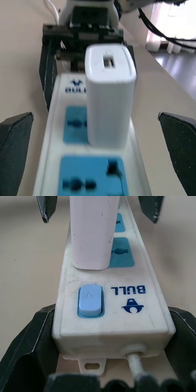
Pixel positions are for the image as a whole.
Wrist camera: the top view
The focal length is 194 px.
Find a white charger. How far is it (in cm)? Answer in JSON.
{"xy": [110, 91], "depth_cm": 9.7}
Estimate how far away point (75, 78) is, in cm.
17.0
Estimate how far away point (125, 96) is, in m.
0.099
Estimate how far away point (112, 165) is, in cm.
11.2
